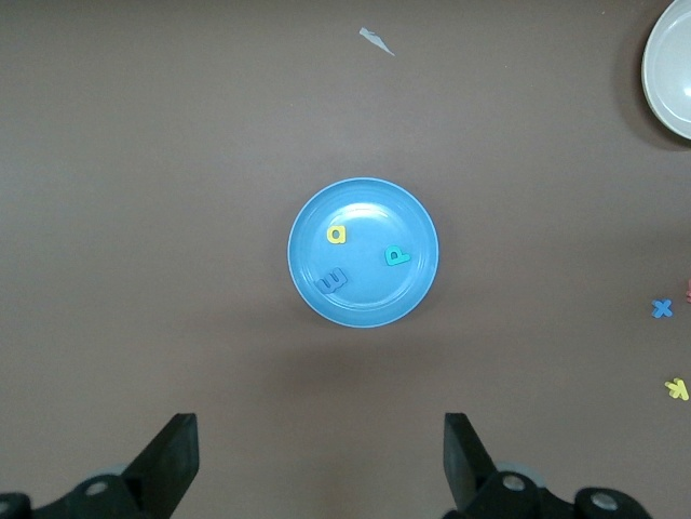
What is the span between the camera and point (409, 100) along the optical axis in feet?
1.791

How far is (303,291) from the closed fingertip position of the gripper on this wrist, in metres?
0.397

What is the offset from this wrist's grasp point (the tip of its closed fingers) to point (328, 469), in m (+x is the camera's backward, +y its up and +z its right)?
(-0.444, -0.238, -0.019)

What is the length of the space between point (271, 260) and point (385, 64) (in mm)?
298

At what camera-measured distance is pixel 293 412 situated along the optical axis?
1.960ft

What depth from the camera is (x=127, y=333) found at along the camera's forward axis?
0.583 metres

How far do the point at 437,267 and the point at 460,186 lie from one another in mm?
113

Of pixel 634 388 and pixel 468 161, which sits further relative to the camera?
pixel 634 388

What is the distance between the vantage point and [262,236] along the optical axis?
0.568 m

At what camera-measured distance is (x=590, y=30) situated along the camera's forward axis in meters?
0.534

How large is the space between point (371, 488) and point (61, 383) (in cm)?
47.3

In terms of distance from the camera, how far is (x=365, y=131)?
55.1 cm

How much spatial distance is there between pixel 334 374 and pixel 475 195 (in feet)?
1.033

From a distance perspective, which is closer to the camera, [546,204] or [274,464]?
[546,204]

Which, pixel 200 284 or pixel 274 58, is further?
pixel 200 284

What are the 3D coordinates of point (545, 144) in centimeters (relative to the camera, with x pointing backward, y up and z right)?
(-55.3, 15.9, 26.2)

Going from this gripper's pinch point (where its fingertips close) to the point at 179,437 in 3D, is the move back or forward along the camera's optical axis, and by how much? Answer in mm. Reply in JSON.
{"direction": "back", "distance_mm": 30}

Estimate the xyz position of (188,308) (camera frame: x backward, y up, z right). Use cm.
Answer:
(-57.9, -6.2, -22.3)

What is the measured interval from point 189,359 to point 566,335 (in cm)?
53.3

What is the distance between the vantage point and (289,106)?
0.546 m

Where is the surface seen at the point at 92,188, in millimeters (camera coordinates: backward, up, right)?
(-558, 101, -345)

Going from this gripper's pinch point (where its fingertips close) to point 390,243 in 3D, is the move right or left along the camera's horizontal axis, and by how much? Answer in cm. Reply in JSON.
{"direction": "right", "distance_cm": 6.6}

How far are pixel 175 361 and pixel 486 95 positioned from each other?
557 millimetres

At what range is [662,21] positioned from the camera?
1.691 ft

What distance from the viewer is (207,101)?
21.41 inches
